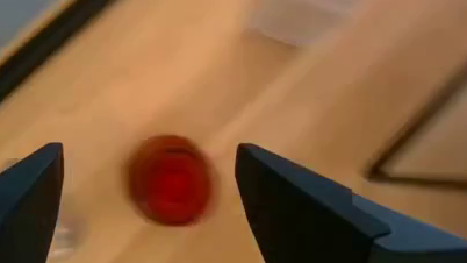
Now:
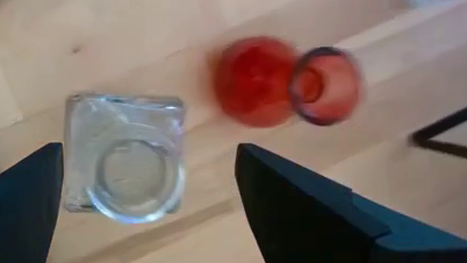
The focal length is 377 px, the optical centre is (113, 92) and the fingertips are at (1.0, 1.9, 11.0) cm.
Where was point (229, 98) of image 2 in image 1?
[147, 205]
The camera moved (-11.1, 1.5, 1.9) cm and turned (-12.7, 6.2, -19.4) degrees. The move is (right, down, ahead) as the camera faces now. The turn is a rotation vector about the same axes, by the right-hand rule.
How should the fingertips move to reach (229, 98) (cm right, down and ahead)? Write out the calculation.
Same point in image 1: (147, 205)
Lens distortion: small
Without the rotation = (147, 205) rotated by (12.7, -6.2, 19.4) degrees = (82, 118)
Disparity in x = 82 - 229 = -147 px
Pixels from centre = 82 - 113 = -31 px
Depth = (focal length × move right - pixels from centre × move ahead) / disparity = (377 × (-11.1) - (-31) × 1.9) / (-147) = (-4184.7 - (-58.9)) / (-147) = -4125.8 / (-147) = 28.1 cm
Right of the camera = (x - centre x) × depth / focal length = (229 - 113) × 28.1 / 377 = 8.6 cm
Down from the camera = (y - centre y) × depth / focal length = (98 - 92) × 28.1 / 377 = 0.4 cm
Offset = (right, down, depth) - fingertips = (8.6, 0.4, 28.1) - (1.0, 1.9, 11.0) = (7.6, -1.5, 17.1) cm
Between the fingers? no
